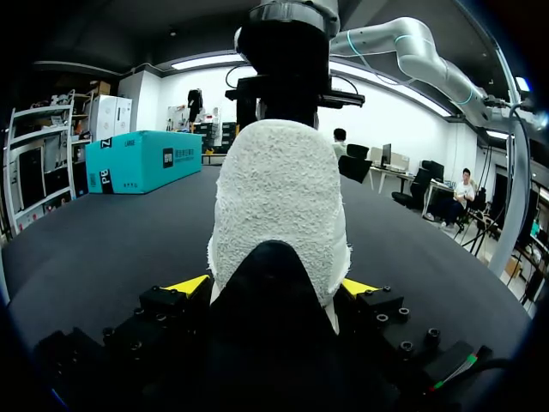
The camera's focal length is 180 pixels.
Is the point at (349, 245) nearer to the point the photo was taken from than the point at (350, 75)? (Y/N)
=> Y
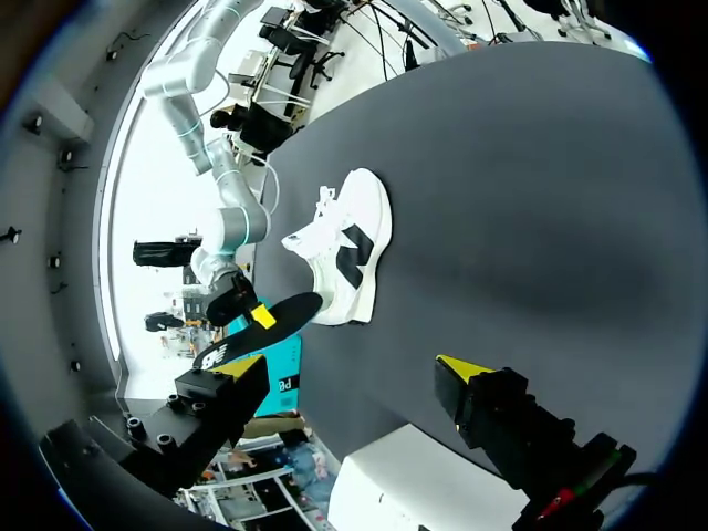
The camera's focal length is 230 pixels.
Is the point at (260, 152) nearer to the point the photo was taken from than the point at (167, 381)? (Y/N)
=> Y
